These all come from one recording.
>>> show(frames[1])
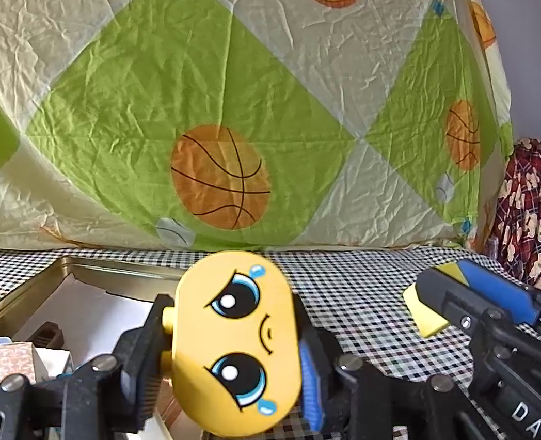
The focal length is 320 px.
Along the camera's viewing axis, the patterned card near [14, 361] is 11.4 centimeters out.
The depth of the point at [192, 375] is 8.0 centimeters.
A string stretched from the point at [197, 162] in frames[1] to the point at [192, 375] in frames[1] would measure 39.3 centimeters.
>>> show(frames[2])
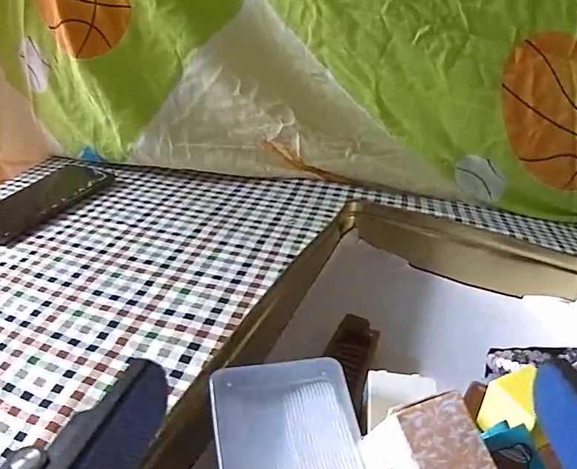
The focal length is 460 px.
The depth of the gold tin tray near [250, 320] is 19.8 centimeters.
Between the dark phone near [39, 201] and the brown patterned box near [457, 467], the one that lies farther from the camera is the dark phone.
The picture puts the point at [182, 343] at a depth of 24.9 centimeters.
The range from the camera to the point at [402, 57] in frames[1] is 51.3 centimeters.
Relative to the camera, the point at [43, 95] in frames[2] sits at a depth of 44.5 centimeters.
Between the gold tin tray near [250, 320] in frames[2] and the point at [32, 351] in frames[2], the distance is 13.8 centimeters.
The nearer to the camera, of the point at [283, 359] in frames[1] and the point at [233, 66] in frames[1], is the point at [283, 359] in frames[1].
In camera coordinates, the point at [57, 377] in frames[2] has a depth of 21.1 centimeters.
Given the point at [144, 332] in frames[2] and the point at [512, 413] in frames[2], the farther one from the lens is the point at [144, 332] in frames[2].
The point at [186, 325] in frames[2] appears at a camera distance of 26.3 centimeters.
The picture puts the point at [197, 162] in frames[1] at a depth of 44.2 centimeters.
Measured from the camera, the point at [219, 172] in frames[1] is 45.7 centimeters away.
